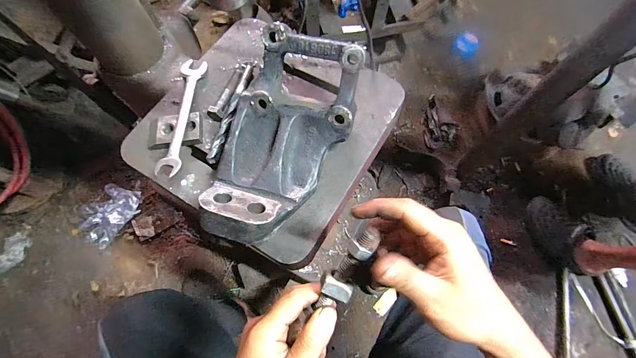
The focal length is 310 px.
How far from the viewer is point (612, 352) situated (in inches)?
36.97

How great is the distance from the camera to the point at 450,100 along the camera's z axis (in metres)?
1.274

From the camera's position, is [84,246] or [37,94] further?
[37,94]

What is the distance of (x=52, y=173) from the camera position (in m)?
1.135

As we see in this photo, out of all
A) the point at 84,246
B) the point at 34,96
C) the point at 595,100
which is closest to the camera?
the point at 595,100

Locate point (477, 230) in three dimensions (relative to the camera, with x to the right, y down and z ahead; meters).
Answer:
(0.281, 0.090, 0.545)

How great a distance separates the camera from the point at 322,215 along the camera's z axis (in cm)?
37.5

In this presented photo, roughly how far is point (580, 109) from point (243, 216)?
1.056m

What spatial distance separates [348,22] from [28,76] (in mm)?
1307

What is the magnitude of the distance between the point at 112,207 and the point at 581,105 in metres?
1.541

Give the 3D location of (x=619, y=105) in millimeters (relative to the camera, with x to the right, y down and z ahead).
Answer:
(953, -232, 973)

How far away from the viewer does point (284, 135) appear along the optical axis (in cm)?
37.3

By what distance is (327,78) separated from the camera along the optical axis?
46.0cm

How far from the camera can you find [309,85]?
18.03 inches

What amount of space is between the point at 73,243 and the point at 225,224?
3.515 feet

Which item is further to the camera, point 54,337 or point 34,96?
point 34,96

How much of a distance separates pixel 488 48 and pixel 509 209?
2.578 feet

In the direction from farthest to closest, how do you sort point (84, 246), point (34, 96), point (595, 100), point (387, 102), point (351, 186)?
point (34, 96) → point (84, 246) → point (595, 100) → point (387, 102) → point (351, 186)

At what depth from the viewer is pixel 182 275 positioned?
3.320 ft

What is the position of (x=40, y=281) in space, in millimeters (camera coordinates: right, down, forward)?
(-917, 339, 1021)

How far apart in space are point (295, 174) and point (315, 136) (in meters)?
0.054

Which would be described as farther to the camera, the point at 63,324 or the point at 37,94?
the point at 37,94

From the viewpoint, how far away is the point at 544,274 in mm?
1006
